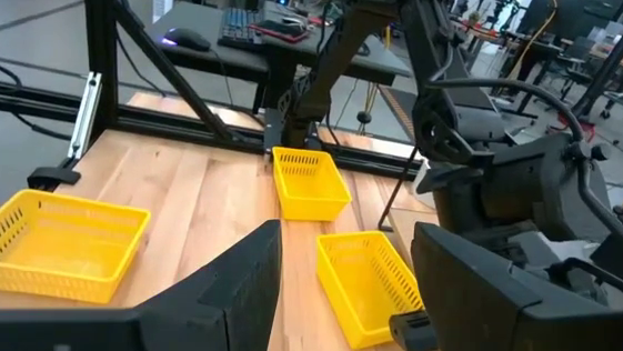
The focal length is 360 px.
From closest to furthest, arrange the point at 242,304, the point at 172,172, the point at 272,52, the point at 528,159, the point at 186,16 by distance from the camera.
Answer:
1. the point at 242,304
2. the point at 528,159
3. the point at 172,172
4. the point at 272,52
5. the point at 186,16

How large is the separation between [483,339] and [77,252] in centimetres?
48.9

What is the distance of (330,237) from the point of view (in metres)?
0.51

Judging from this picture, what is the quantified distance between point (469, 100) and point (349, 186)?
400 millimetres

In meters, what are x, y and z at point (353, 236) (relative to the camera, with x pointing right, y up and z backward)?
(0.062, -0.088, -0.523)

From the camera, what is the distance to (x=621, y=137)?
415.5 cm

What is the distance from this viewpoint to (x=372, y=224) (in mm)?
643

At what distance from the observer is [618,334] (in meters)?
0.04

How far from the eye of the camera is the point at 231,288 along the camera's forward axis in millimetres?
65

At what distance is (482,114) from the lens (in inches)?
13.52

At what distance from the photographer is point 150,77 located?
0.83m

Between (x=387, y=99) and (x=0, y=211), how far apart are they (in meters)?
3.45

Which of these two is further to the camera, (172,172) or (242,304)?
(172,172)

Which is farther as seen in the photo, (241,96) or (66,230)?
(241,96)

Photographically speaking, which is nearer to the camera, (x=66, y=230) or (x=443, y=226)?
(x=443, y=226)

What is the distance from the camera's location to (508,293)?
63 millimetres

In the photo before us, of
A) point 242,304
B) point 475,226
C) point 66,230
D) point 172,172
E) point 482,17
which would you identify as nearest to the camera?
point 242,304

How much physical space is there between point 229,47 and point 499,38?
413.4 centimetres

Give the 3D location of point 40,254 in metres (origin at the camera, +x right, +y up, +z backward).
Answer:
(-0.316, -0.093, -0.422)

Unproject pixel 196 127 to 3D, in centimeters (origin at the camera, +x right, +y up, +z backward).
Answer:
(-23.4, 9.8, -73.3)

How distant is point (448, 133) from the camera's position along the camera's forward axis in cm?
31.7

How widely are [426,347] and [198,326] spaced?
0.30 meters

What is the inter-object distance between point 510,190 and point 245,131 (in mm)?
573
